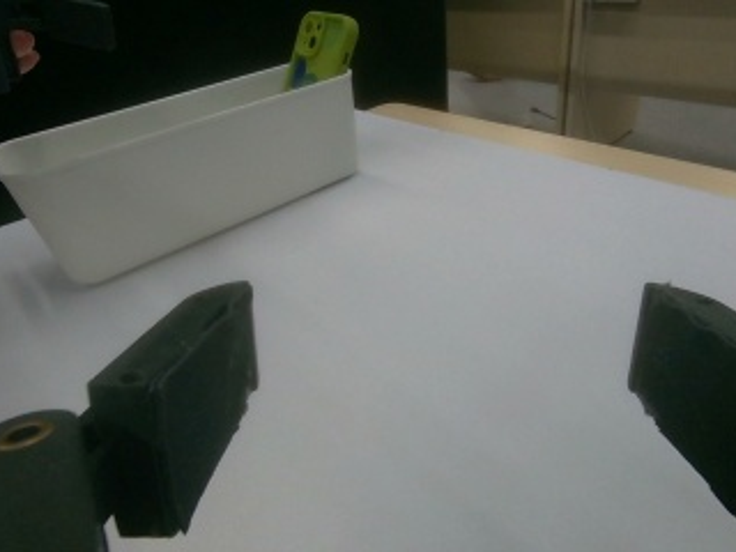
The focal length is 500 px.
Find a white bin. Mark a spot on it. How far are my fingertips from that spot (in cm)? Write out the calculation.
Where the fingertips would meet: at (438, 305), depth ≈ 11.2 cm
White bin: at (129, 180), depth ≈ 35.1 cm
Ahead = object depth - fingertip depth = 35.1 - 11.2 = 23.9 cm
Right of the fingertips ≈ -19.9 cm
Down from the fingertips ≈ -7.4 cm
Distance = √(ahead² + right² + down²) = √(23.9² + (-19.9)² + (-7.4)²) = 32.0 cm
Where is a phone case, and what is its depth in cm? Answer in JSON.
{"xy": [327, 37], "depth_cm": 44.4}
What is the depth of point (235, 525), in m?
0.209
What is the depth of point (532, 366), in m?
0.263
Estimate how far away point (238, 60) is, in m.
1.027
